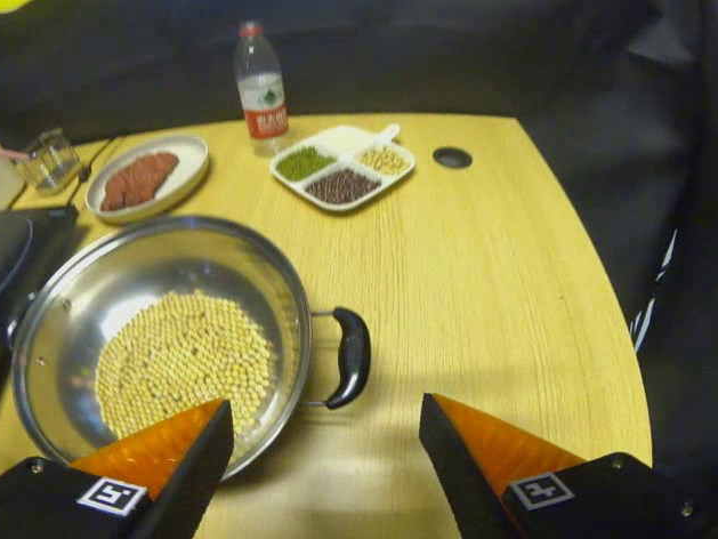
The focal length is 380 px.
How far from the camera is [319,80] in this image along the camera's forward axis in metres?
0.531

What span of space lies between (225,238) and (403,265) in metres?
0.174

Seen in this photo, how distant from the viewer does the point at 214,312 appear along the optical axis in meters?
0.319

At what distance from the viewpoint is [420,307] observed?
32.6cm

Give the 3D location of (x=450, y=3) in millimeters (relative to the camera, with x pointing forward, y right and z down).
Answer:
(396, 152, -441)

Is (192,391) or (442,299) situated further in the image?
(442,299)

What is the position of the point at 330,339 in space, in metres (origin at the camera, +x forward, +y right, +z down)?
(0.311, -0.024, 0.069)

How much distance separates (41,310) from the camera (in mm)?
258

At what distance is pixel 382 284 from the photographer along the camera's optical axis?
347 mm

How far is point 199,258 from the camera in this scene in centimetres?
33.3

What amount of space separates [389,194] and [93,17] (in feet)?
2.123

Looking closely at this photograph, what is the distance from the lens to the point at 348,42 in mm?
471

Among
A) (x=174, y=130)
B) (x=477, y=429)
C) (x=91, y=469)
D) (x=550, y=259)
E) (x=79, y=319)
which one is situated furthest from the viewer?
(x=174, y=130)

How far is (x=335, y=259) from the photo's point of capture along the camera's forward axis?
14.62 inches

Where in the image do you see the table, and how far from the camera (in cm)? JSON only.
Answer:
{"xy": [501, 292], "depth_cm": 33.1}

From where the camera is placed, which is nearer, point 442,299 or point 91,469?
point 91,469

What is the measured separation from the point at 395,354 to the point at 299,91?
0.509 metres

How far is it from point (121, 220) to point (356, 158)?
0.332 m
